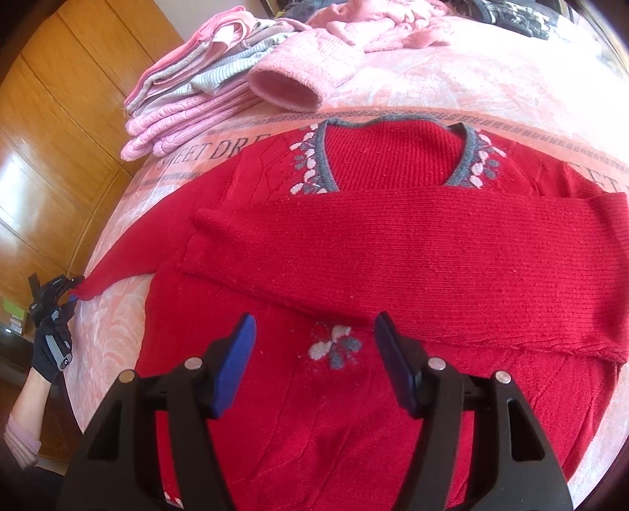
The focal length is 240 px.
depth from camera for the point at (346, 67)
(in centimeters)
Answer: about 27.5 cm
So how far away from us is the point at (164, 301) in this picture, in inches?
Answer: about 8.4 in
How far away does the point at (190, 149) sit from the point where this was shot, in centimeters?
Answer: about 37.4 cm
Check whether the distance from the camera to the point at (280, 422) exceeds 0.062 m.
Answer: yep
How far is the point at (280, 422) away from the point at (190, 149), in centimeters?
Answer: about 44.8 cm
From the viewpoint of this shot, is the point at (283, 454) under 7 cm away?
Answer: nope
